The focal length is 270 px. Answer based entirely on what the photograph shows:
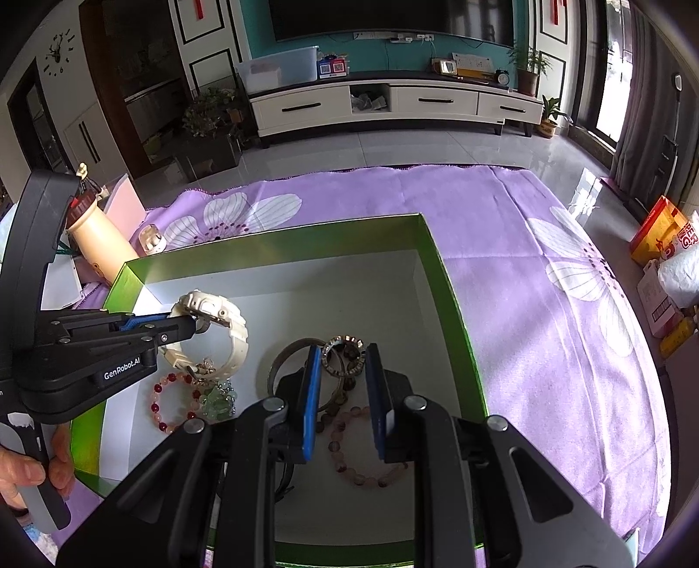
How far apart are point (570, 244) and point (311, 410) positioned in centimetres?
35.0

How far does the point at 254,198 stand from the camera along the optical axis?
1.167 ft

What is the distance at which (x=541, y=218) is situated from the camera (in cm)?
27.9

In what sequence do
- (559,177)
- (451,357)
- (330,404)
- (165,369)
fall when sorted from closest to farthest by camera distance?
(451,357), (330,404), (165,369), (559,177)

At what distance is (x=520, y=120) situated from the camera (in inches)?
53.84

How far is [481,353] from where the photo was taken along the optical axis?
0.614 ft

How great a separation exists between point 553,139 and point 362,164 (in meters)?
1.861

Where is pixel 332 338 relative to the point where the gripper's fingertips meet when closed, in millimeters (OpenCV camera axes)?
(-11, 6, 81)

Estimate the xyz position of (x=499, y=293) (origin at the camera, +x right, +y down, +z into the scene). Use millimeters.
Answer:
(142, 8, 219)

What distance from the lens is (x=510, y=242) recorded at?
257 mm

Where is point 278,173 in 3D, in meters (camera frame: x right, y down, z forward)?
(-0.356, -0.591, 1.320)

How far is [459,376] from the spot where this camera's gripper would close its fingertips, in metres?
0.063

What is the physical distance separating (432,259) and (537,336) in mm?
127

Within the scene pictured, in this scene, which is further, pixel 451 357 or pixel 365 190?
pixel 365 190

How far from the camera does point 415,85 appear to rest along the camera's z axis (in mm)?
1257

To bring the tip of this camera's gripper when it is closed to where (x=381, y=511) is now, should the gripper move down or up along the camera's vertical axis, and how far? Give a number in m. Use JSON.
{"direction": "down", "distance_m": 0.107}

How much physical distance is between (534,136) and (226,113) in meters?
2.319

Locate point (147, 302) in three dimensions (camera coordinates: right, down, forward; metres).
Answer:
(-0.207, 0.019, 0.225)

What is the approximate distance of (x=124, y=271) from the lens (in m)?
0.193

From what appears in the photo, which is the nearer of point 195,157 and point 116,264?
point 116,264

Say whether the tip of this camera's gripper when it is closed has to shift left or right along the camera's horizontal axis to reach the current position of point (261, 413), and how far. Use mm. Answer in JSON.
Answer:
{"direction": "left", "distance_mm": 26}

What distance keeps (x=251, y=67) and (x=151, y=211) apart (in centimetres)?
133.5

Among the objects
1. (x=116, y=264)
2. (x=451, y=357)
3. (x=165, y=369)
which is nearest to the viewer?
(x=451, y=357)

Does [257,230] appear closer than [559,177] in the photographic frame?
Yes

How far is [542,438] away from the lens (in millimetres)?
135

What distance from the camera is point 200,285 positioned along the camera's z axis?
0.229 meters

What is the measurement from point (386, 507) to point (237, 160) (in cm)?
177.3
